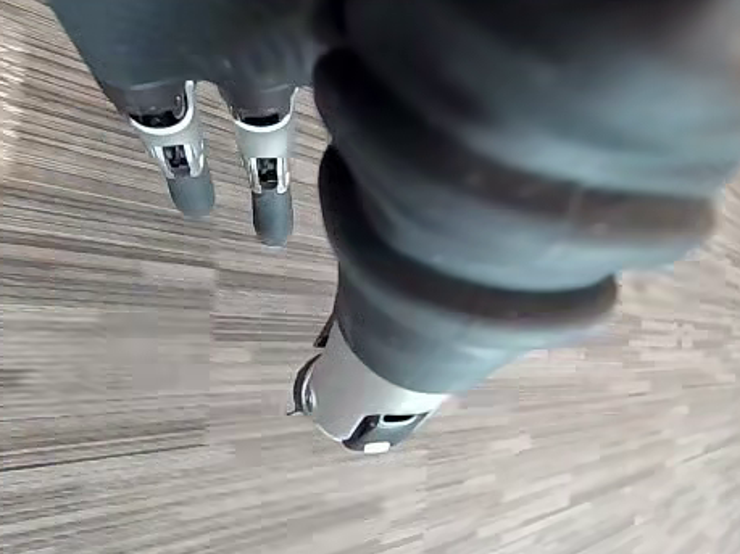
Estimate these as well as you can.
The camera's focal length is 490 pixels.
* **point <216, 442> depth (from camera):** 24.7 in
* **nearer item, point <253, 34> vs point <508, 553>:** point <253, 34>
* **depth at point <207, 388>:** 24.4 in
* **point <110, 293> distance from lens:** 21.4 in
* **point <329, 13> depth estimate:** 2.6 in
* **camera depth of point <350, 2>:** 2.6 in
